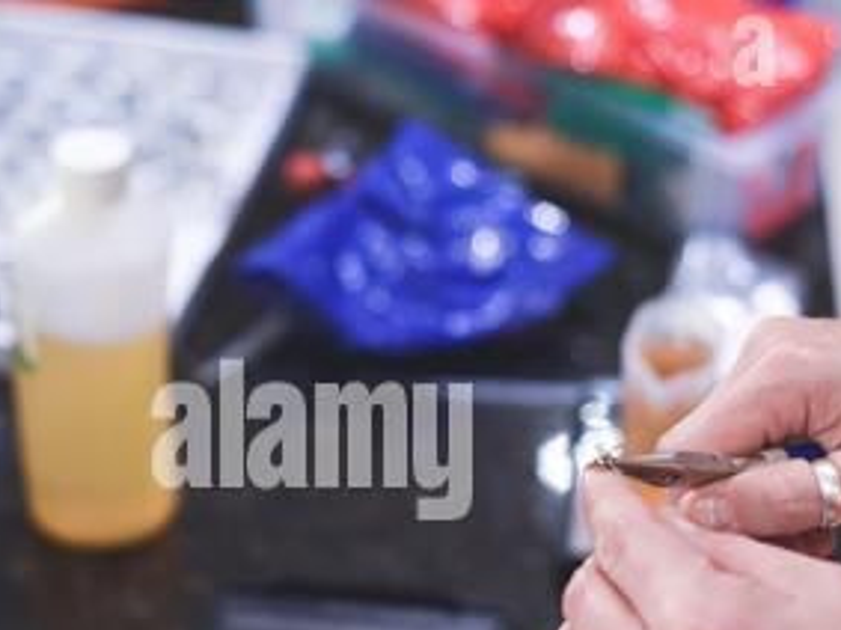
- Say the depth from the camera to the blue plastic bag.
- about 1.49 m
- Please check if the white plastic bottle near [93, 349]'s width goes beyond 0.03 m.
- yep
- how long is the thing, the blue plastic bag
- about 0.18 m
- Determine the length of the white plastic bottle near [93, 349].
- about 0.18 m
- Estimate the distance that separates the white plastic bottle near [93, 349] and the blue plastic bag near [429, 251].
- about 0.24 m
